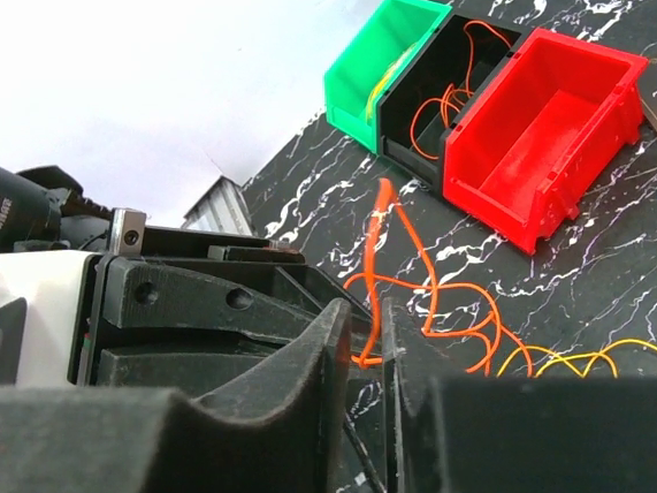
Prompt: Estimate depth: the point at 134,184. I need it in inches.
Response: about 31.2 inches

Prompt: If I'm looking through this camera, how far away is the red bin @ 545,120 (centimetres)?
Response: about 49.8 centimetres

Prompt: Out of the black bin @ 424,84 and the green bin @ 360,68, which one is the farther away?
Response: the green bin

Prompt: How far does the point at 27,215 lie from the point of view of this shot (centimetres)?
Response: about 23.2 centimetres

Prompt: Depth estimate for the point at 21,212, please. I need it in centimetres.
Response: about 23.0 centimetres

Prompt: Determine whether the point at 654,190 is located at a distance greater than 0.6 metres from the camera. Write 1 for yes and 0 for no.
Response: 0

